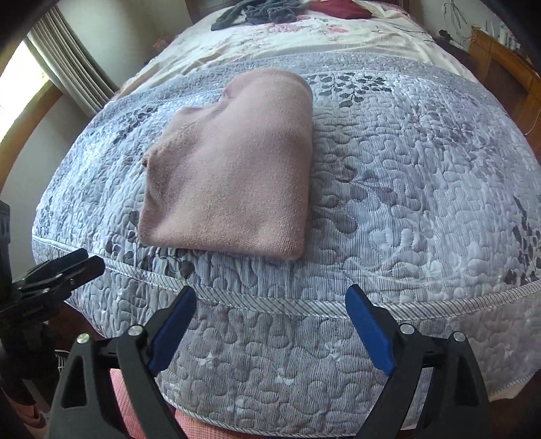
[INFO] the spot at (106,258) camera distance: 26.6 cm
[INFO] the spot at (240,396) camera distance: 16.4 cm
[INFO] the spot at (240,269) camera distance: 22.5 cm
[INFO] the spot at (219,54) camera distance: 57.9 cm
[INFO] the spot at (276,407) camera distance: 15.1 cm
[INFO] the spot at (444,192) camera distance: 19.1 cm
